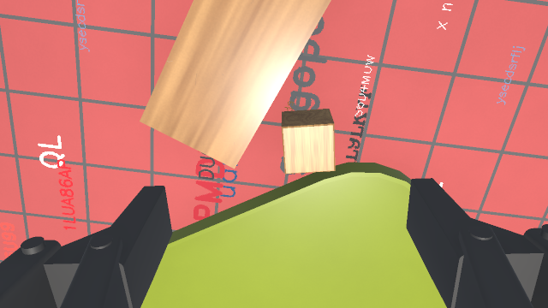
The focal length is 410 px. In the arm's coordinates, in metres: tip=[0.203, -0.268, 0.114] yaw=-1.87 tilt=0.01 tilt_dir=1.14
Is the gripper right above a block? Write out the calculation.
Block: pixel (308, 141)
Spot straight below the gripper: (286, 129)
Offset right in the picture ≈ 0.009 m
Offset up in the picture ≈ -0.006 m
Picture right, in the arm's axes = (cos(yaw), sin(yaw)) = (cos(-1.87), sin(-1.87)) = (-0.295, -0.956)
Picture up, in the arm's axes = (-sin(yaw), cos(yaw)) = (0.956, -0.295)
Move = offset right × picture right + offset up × picture up = 0.009 × (-0.295, -0.956) + (-0.006) × (0.956, -0.295) = (-0.008, -0.007) m
New position = tip + move = (0.203, -0.268) + (-0.008, -0.007) = (0.195, -0.275) m
Distance to move = √((-0.008)² + (-0.007)²) = 0.011 m
Lined up (within 0.02 m)? 0.011 < 0.02, so yes
